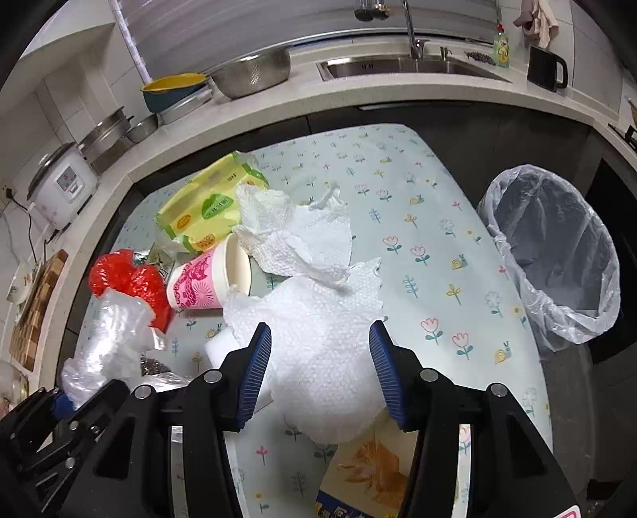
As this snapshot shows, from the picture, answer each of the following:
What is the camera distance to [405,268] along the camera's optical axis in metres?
0.224

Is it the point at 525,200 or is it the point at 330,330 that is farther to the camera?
the point at 525,200

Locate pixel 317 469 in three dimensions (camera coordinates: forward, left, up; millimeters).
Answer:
(142, 2, -153)

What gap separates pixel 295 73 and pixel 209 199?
24.98 inches

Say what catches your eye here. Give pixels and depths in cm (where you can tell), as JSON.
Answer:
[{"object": "white paper towel", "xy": [323, 351], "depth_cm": 16.2}, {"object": "floral table", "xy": [438, 247], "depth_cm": 22.8}, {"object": "orange snack packet", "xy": [370, 466]}, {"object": "lined trash bin", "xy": [557, 255]}]

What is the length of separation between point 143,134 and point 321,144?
2.710 feet

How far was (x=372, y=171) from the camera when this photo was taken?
1.051 feet

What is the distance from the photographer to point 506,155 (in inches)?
20.30

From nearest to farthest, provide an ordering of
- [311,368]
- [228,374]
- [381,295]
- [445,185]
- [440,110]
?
[228,374] < [311,368] < [381,295] < [445,185] < [440,110]

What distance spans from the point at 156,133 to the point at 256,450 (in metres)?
1.000

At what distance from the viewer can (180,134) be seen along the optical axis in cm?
50.6

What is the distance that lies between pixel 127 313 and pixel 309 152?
36.8 cm

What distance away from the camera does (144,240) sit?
38.1 centimetres

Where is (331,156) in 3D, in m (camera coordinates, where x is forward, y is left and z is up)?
(0.365, -0.017, 0.178)

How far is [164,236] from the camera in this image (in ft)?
0.832

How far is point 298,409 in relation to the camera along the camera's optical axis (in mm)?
146

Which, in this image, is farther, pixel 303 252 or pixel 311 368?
pixel 303 252

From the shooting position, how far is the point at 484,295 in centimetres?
18.8
